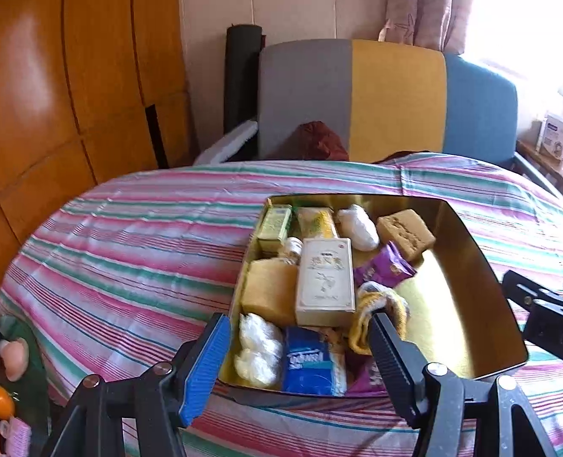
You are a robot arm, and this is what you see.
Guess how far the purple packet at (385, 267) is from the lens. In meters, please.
0.260 meters.
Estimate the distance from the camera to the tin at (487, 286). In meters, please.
0.226 meters.
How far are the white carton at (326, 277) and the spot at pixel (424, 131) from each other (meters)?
0.909 meters.
